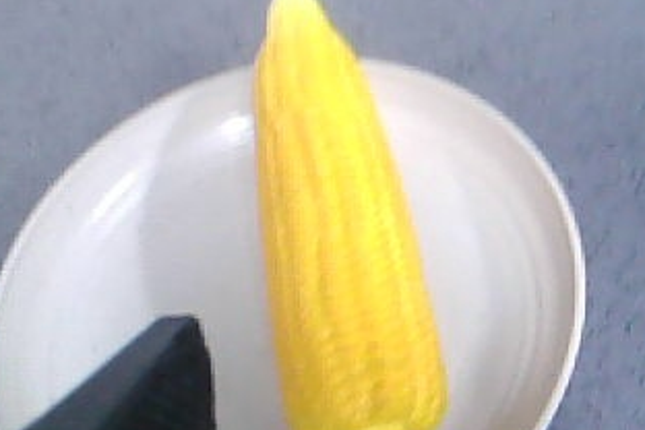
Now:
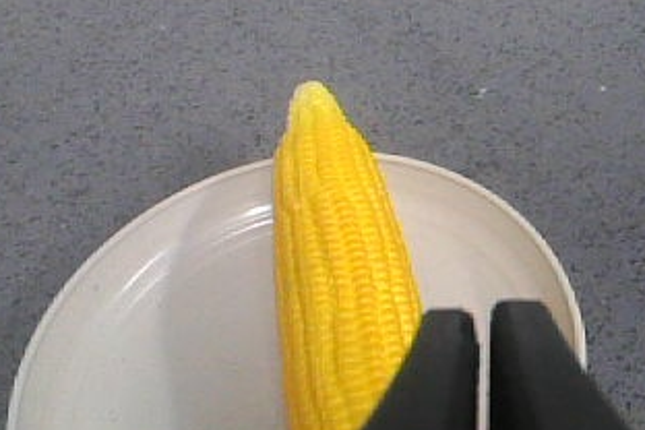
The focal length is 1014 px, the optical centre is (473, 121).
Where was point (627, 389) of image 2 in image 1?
[626, 310]
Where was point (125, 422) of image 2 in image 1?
[107, 350]
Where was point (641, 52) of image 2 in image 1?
out of view
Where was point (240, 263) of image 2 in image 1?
[221, 181]
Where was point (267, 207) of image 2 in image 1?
[248, 120]
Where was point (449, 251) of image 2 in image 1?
[440, 166]
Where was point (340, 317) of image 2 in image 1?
[326, 247]
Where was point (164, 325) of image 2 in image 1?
[144, 248]
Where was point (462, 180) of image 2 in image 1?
[452, 92]
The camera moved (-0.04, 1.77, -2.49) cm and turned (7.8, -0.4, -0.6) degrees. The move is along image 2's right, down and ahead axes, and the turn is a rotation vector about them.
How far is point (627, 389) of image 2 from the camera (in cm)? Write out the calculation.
Same point in image 1: (626, 310)
Lens distortion: small
Corrected for the turn = (626, 310) rotated by (-7.8, 0.4, 0.6) degrees = (636, 460)
Shift in y = 460 − 389 = 71 px
Pixels from centre = 460 − 121 = 339 px
Depth = (focal length × move down − pixels from centre × move ahead) / shift = (1014 × 1.77 − 339 × (-2.49)) / 71 = (1794.78 − (-844.11)) / 71 = 2638.89 / 71 = 37.2 cm
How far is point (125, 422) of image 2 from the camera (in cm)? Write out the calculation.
Same point in image 1: (107, 350)
Lens distortion: small
Corrected for the turn = (107, 350) rotated by (-7.8, 0.4, 0.6) degrees = (97, 496)
Shift in y = 496 − 422 = 74 px
Pixels from centre = 496 − 121 = 375 px
Depth = (focal length × move down − pixels from centre × move ahead) / shift = (1014 × 1.77 − 375 × (-2.49)) / 74 = (1794.78 − (-933.75)) / 74 = 2728.53 / 74 = 36.9 cm
